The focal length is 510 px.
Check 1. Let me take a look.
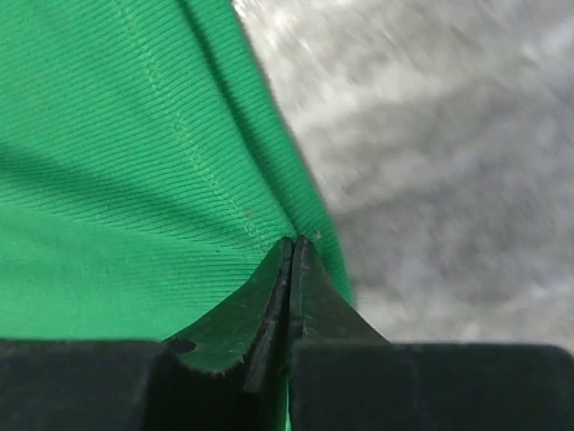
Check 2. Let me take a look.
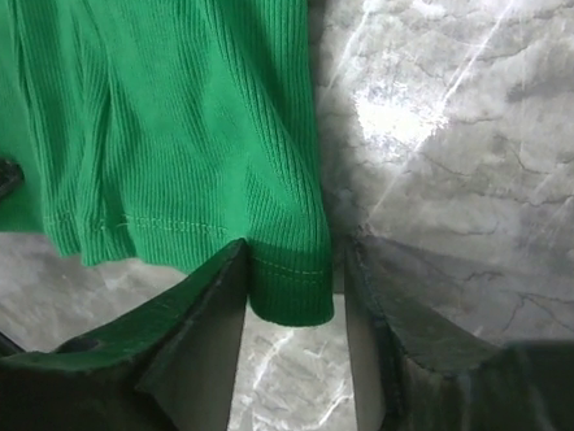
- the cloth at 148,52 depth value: 160 mm
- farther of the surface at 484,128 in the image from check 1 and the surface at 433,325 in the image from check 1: the surface at 433,325 in the image from check 1
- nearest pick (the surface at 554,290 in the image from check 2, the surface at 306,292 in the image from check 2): the surface at 554,290 in the image from check 2
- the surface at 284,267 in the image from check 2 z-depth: 148 mm
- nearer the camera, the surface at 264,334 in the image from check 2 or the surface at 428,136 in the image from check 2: the surface at 428,136 in the image from check 2
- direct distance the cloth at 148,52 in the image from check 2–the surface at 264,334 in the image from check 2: 104 mm
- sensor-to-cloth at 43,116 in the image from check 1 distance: 157 mm
